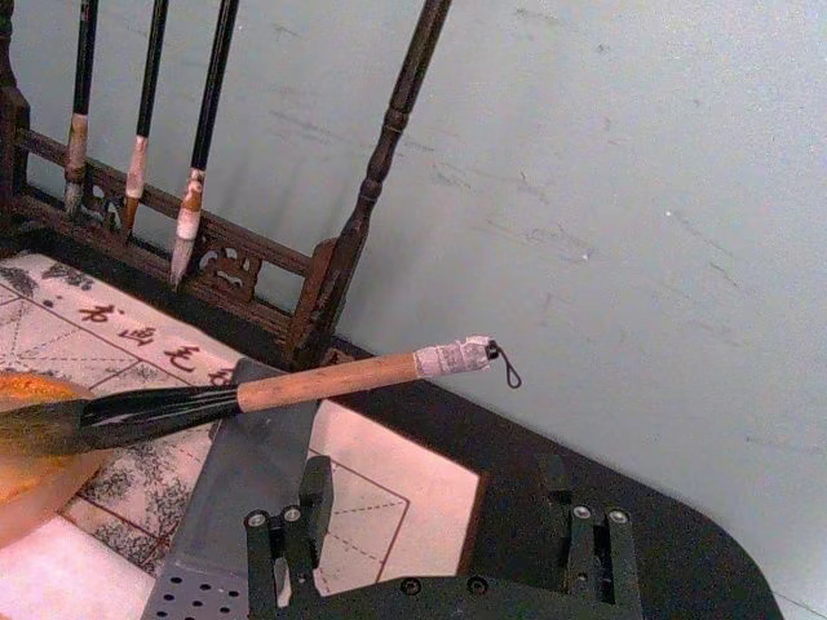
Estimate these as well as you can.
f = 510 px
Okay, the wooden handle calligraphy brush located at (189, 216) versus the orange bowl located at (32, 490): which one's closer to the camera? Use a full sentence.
In the comparison between the wooden handle calligraphy brush located at (189, 216) and the orange bowl located at (32, 490), the closer to the camera is the orange bowl.

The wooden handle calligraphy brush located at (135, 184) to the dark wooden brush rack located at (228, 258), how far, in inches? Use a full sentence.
The segment joining the wooden handle calligraphy brush located at (135, 184) and the dark wooden brush rack located at (228, 258) has a length of 2.8 inches.

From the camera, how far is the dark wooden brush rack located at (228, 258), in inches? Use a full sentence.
The distance between the lens and the dark wooden brush rack located at (228, 258) is 12.9 inches.

